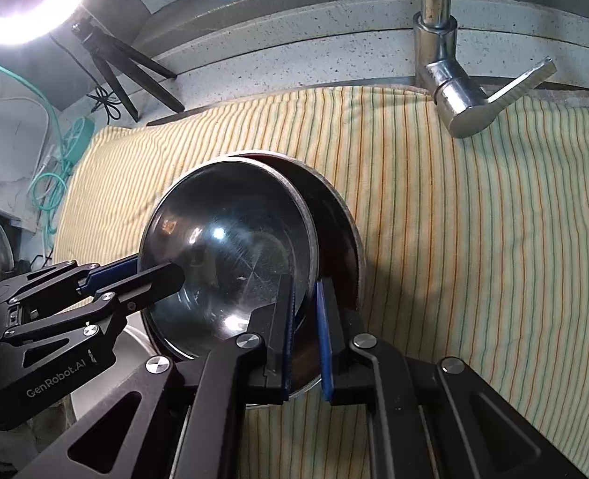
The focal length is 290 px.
(1) Checking: how far is the held bowl located at <229, 252> from my camera right now?
Solution: 177mm.
(2) How long would a straight line from pixel <300, 37> to pixel <246, 34> be?
Solution: 75mm.
(3) From the viewpoint of this shot, is pixel <246, 34> under 200mm away? Yes or no?
Solution: No.
(4) Of pixel <389, 223> and pixel <163, 230>, which is a longer way from the camera?
Solution: Pixel <389, 223>.
